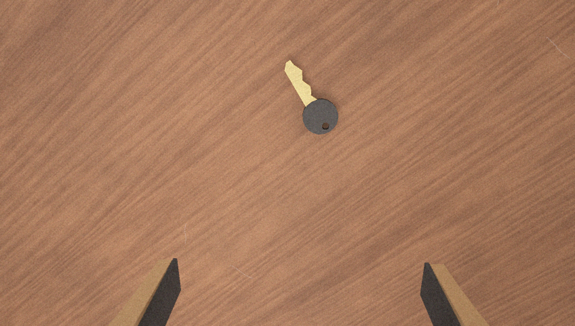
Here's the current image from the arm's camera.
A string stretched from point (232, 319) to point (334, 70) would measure 17.4 cm.
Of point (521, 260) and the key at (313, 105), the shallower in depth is the key at (313, 105).
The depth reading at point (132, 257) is 24.3 cm.
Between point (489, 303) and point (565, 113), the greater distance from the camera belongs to point (489, 303).
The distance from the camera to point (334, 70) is 20.1 cm.
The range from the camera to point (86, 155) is 22.0 cm.
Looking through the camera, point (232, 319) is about 25.8 cm away.
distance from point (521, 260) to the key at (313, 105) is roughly 16.2 cm
